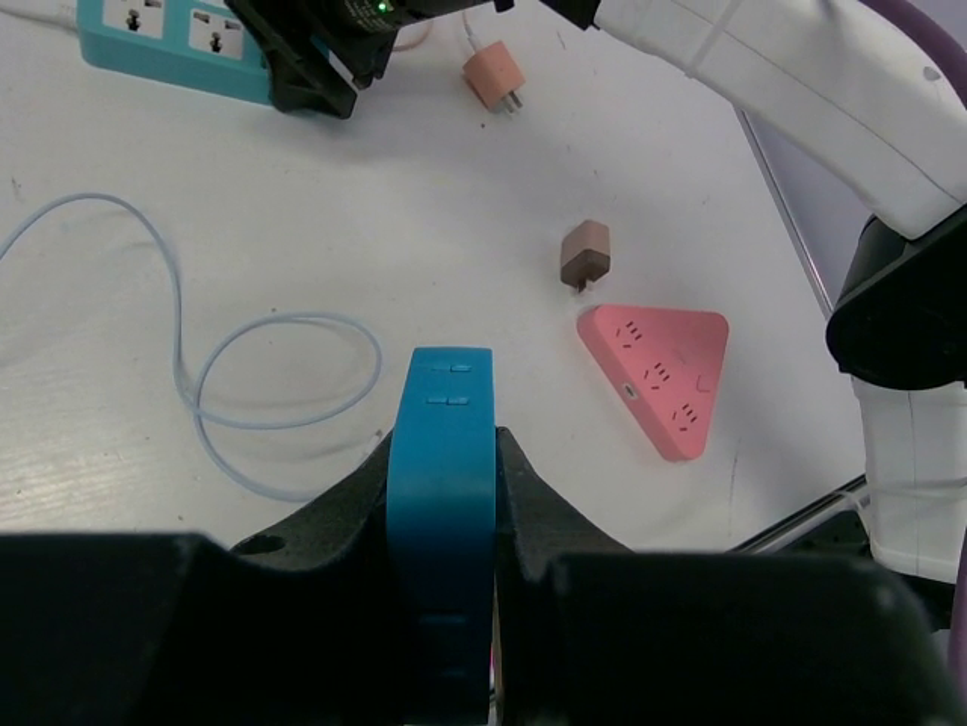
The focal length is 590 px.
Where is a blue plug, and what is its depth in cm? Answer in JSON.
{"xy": [440, 400], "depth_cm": 11.2}
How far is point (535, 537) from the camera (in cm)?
8.0
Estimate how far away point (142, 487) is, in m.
0.337
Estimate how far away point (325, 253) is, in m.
0.428
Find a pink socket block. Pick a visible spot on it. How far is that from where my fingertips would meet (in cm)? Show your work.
Where the fingertips would meet: pixel (457, 437), depth ≈ 14.9 cm
Pink socket block: pixel (665, 371), depth ≈ 49.6 cm
Forward = object depth − fingertip depth = 49.6 − 14.9 = 34.7 cm
Right of the fingertips ≈ 16.0 cm
Down from the fingertips ≈ -1.4 cm
Straight-line distance = √(forward² + right² + down²) = √(34.7² + 16.0² + (-1.4)²) = 38.2 cm
